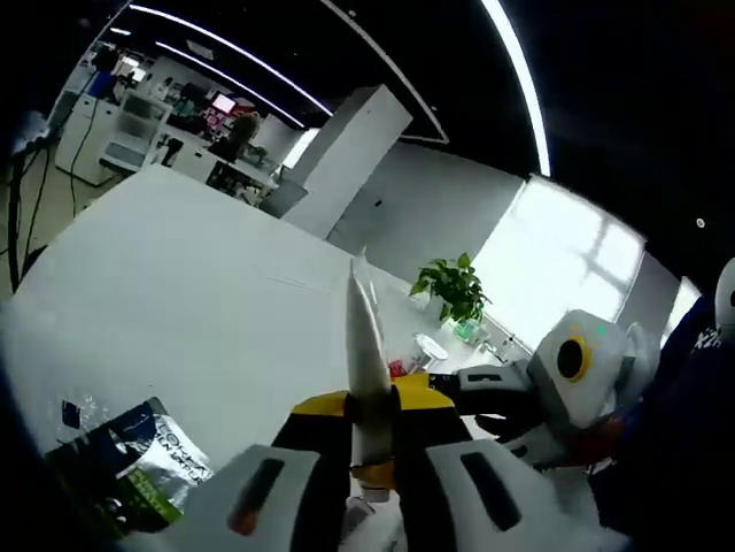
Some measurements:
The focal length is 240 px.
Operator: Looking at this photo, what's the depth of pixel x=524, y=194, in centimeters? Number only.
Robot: 244.9
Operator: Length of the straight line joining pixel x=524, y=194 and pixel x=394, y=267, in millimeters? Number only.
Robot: 1990
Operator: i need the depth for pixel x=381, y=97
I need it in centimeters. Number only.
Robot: 265.4
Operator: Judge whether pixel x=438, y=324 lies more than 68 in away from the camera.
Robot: nope
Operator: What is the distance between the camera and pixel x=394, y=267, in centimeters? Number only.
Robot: 326.9
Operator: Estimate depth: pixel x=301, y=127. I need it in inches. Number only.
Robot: 188.4
